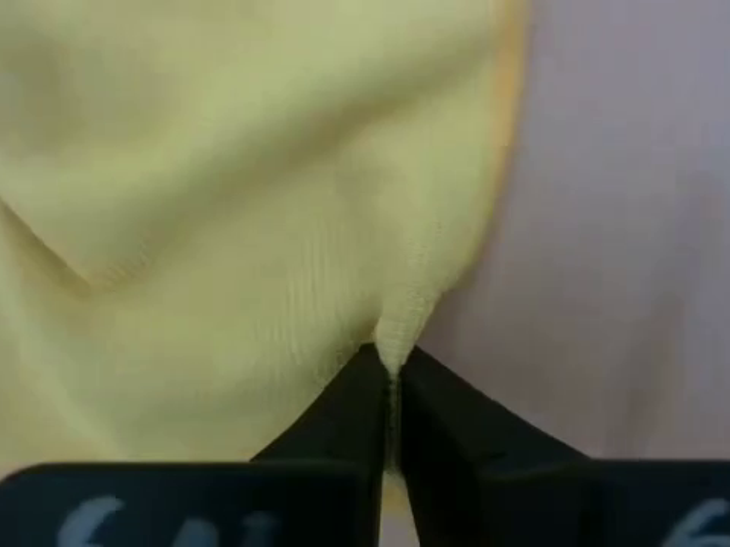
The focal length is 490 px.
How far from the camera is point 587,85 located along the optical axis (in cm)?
10.9

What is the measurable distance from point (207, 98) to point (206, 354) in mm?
58

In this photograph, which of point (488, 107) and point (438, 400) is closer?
point (438, 400)

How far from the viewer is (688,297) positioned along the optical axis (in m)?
0.109

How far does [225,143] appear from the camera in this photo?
10.6 cm

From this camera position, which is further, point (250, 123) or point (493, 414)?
point (250, 123)

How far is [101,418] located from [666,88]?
149 mm

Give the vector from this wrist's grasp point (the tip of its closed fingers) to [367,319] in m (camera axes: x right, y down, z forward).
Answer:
(-0.004, -0.010, 0.001)

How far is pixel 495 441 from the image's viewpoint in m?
0.063

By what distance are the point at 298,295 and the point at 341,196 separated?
0.080 ft

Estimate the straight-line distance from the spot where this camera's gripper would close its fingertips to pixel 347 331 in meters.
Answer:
0.011

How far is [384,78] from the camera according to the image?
4.07 inches

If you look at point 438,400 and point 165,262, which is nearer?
point 438,400

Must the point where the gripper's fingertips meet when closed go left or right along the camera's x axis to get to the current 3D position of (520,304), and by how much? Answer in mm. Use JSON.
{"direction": "right", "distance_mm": 31}

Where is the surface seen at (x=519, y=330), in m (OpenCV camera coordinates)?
(0.035, 0.013, 0.114)

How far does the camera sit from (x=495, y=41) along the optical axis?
0.104 m

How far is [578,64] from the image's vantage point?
10.9cm

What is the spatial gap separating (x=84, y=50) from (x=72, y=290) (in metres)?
0.057

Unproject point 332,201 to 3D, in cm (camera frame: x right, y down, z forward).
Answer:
(-0.8, -1.6, 11.1)

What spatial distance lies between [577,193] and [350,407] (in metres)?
0.072

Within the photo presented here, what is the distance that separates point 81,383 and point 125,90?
0.071m

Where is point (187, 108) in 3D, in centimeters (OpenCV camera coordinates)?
(-4.0, -3.7, 10.8)

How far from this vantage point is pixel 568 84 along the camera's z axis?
0.109m

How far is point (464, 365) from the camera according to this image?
11.5 cm
